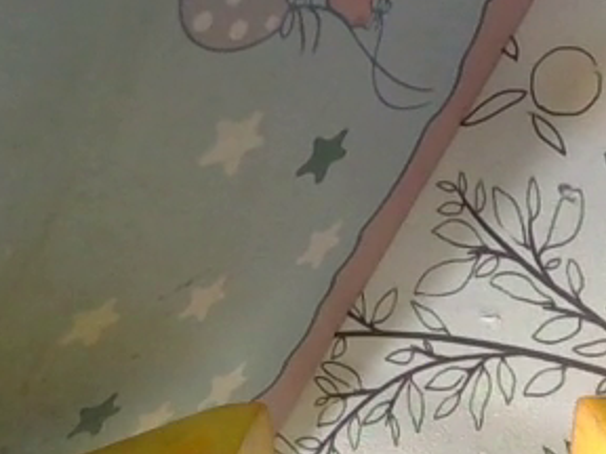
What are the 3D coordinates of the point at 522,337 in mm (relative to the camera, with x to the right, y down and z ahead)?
(27, 13, 100)

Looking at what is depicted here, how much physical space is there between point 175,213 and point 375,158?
28 millimetres

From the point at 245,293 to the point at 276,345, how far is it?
0.047 feet

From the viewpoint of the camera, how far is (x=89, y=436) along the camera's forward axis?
90 millimetres

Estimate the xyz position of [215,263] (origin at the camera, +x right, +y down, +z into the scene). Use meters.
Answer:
(-0.009, 0.004, 0.087)

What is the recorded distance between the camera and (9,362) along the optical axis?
0.07m

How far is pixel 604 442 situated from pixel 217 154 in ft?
0.15

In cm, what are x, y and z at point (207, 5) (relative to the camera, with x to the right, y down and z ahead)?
(-0.7, -1.7, 6.4)

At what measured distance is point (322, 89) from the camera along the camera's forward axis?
0.267 feet

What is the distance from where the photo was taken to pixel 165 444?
3.34 inches

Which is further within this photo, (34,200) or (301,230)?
(301,230)

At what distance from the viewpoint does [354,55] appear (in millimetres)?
82

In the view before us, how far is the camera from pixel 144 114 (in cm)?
6.6

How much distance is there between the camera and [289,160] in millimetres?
85

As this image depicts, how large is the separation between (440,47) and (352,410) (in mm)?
51

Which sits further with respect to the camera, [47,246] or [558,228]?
[558,228]

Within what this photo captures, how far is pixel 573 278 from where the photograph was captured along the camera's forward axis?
3.78 inches

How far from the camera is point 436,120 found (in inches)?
3.96

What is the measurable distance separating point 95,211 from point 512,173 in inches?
2.10

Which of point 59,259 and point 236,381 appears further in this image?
point 236,381
